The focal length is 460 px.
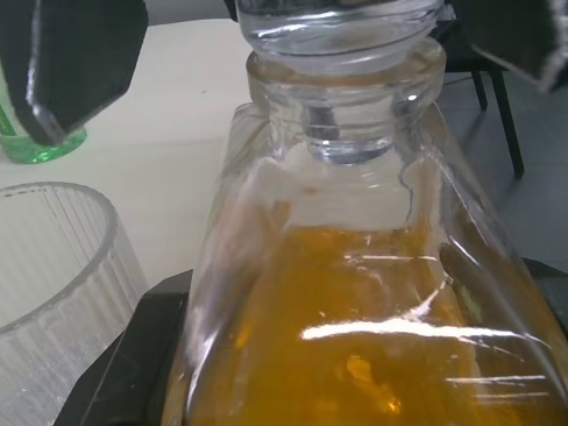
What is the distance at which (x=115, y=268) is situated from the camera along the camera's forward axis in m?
0.120

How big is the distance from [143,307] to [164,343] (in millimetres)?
14

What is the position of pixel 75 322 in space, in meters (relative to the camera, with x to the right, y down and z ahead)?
(-0.051, 0.027, 0.113)

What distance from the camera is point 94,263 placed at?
0.115 meters

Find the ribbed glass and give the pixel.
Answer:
[18,299]

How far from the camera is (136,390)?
0.059 meters

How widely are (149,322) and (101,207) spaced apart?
0.241ft

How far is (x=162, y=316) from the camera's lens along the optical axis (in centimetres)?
7.0

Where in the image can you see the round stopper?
(334,2)

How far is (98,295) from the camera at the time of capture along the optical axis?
4.59 inches

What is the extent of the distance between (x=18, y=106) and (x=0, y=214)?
0.099 metres

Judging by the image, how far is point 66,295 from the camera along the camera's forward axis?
0.108 meters

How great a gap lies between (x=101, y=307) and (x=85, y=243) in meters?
0.037

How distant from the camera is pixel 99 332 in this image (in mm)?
121

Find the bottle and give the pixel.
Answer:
(378, 335)

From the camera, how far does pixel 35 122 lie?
66 mm

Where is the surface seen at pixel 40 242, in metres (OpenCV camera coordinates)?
(-0.080, 0.010, 0.152)
